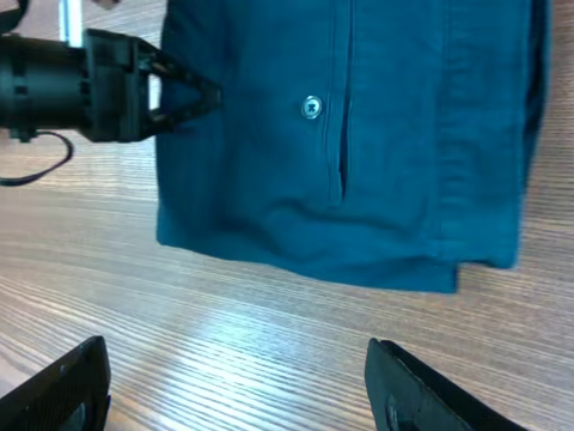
- point-to-point distance the surface at (339,132)–the surface at (437,410): 23 cm
- distance the surface at (279,374) to the surface at (538,170): 24 cm
- the surface at (120,97) distance from viewpoint: 22 cm
- dist the surface at (24,261) to the surface at (120,97): 34 cm
- range to the surface at (24,261): 44 cm
- more distant of the surface at (279,374) / the surface at (339,132): The surface at (279,374)
